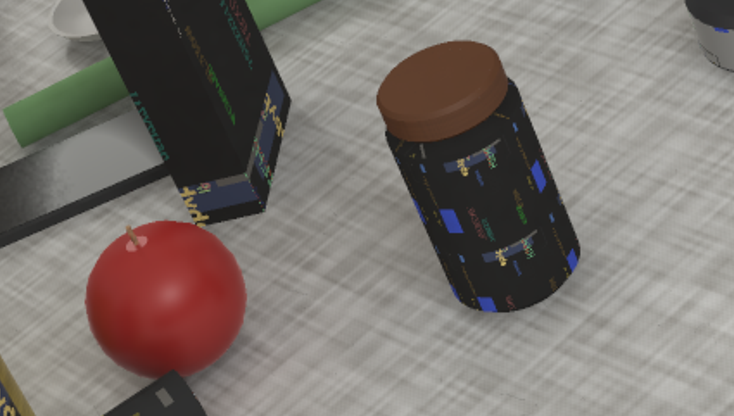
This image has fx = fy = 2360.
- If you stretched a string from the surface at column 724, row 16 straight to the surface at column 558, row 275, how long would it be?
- They're about 162 millimetres apart.
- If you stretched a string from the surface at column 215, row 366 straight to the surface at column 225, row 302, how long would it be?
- They're about 42 millimetres apart.
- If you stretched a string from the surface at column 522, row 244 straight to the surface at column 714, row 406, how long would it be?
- They're about 118 millimetres apart.
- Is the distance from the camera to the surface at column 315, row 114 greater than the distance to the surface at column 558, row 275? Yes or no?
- Yes
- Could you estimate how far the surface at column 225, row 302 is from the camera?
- It's 1066 millimetres away.
